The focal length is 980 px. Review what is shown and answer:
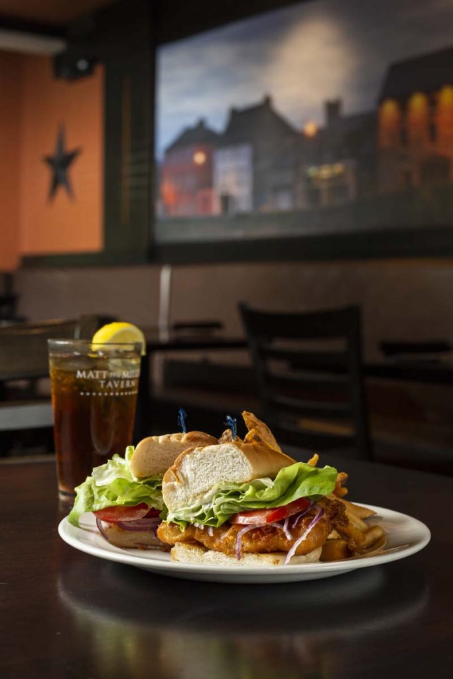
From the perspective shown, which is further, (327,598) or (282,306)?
(282,306)

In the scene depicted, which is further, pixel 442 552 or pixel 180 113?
pixel 180 113

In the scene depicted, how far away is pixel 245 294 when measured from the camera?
5.62 metres

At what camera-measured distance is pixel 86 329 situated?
1819 mm

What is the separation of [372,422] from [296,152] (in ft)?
6.67

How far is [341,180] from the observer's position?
208 inches

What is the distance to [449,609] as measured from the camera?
675mm

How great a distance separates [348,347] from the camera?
9.36 feet

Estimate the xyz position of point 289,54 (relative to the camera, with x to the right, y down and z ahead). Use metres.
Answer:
(0.36, -1.65, 5.69)

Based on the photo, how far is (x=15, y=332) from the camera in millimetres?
1783

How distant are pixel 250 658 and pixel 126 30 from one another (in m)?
7.00

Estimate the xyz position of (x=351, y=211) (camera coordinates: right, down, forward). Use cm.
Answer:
(67, -68, 526)

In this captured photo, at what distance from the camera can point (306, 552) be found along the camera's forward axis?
719 millimetres

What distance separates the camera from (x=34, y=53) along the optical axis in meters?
8.27

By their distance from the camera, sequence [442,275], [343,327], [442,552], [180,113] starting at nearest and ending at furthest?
[442,552]
[343,327]
[442,275]
[180,113]

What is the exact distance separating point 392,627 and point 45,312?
289 inches

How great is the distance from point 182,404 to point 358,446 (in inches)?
91.5

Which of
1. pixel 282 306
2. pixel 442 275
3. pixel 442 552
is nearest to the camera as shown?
pixel 442 552

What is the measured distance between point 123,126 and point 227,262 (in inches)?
64.5

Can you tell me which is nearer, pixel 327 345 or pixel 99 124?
pixel 327 345

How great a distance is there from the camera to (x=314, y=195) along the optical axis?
5512mm

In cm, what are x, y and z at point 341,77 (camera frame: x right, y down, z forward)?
(62, -141, 529)

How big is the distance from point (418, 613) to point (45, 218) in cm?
823
